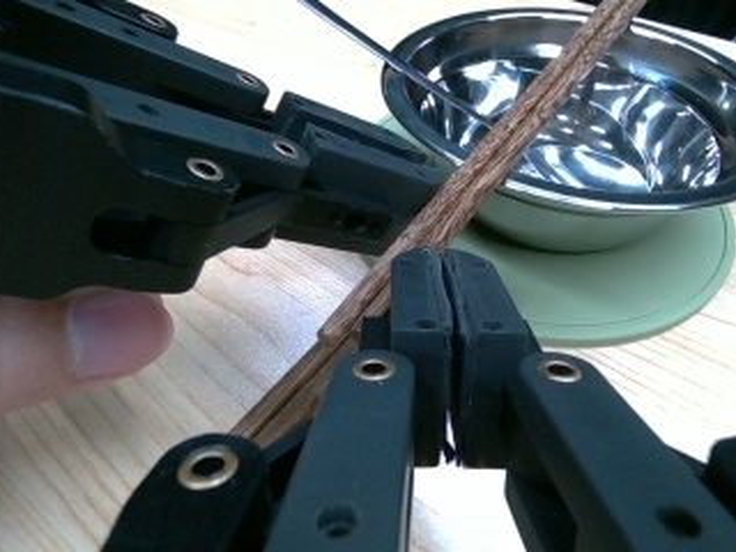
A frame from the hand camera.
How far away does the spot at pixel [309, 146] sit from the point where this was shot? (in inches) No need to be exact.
4 in

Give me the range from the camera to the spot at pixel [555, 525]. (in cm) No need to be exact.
6 cm

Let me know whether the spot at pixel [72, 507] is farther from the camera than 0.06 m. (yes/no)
yes

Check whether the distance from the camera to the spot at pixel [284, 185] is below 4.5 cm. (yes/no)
no

